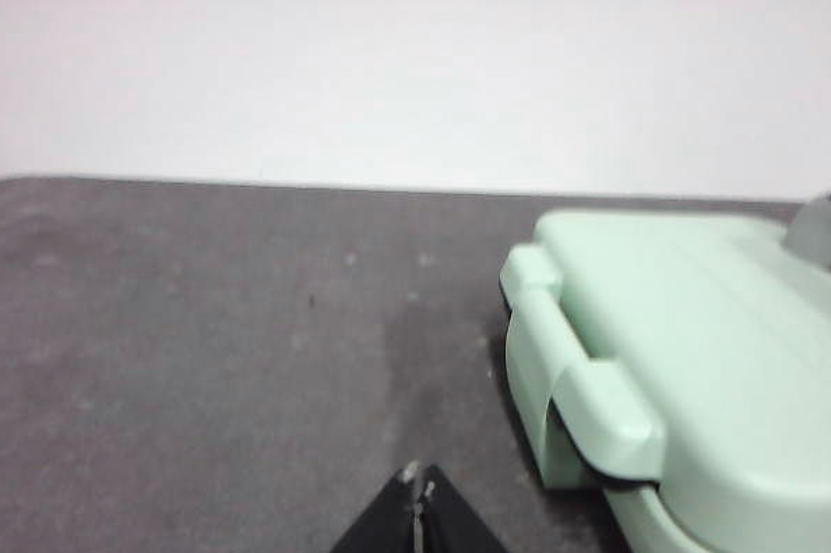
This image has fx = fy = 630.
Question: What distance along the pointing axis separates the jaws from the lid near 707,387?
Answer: 4.3 in.

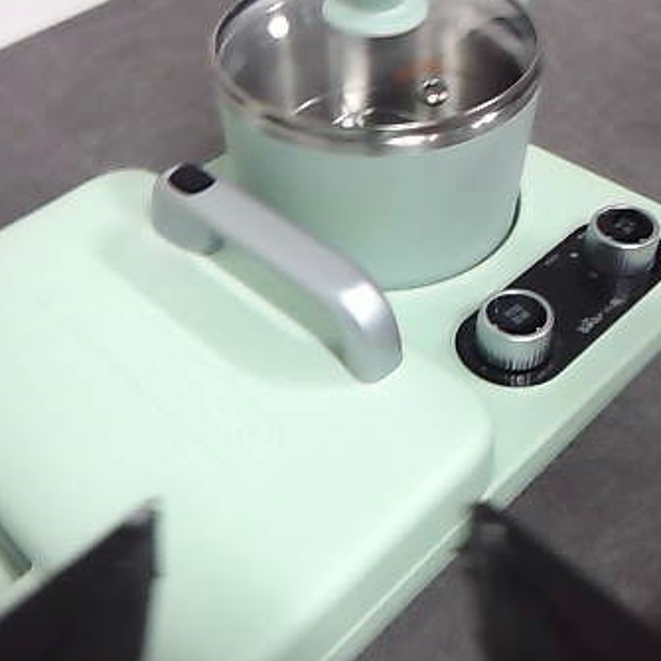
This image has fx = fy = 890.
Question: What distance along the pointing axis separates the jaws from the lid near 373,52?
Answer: 13.0 in.

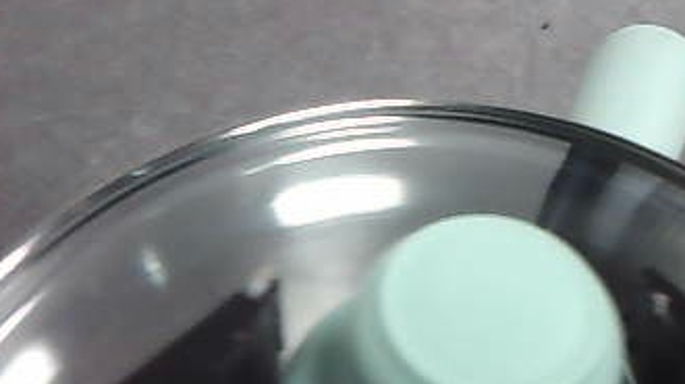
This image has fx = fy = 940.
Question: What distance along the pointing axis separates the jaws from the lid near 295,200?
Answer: 1.6 in.

